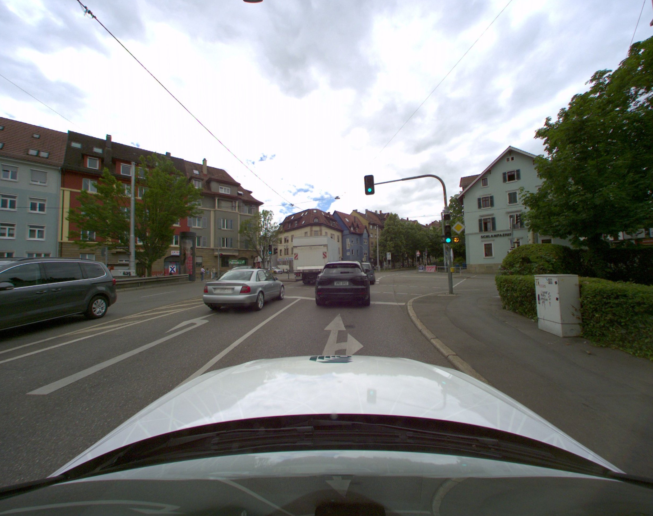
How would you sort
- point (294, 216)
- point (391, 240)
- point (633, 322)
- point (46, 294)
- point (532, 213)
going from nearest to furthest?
point (633, 322), point (46, 294), point (532, 213), point (391, 240), point (294, 216)

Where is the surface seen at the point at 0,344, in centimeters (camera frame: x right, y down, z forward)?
(-610, 160, 482)

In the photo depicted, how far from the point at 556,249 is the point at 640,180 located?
3243 millimetres

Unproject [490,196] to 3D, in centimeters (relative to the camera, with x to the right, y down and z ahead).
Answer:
(2261, -837, 3530)

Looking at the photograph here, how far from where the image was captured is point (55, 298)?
19.8ft

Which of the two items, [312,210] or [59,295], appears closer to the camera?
[59,295]

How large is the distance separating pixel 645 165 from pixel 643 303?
9.52 meters

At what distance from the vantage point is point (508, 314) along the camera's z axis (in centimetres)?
624

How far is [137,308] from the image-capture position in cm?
897

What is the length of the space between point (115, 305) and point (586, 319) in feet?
37.7

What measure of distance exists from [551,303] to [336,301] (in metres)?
5.70

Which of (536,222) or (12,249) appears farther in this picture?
(12,249)

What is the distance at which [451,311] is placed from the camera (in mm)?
6837

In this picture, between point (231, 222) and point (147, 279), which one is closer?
point (147, 279)

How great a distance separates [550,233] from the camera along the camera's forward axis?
8.37 meters

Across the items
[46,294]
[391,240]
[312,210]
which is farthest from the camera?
[312,210]

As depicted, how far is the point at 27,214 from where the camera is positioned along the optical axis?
99.0 ft

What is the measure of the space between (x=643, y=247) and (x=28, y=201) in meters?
50.8

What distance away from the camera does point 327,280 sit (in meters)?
8.71

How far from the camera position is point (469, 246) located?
36684 mm

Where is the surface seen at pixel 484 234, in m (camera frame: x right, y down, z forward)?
(21.99, -3.26, 35.61)

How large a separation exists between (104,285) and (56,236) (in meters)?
36.2

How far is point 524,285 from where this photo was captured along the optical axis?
5627 mm
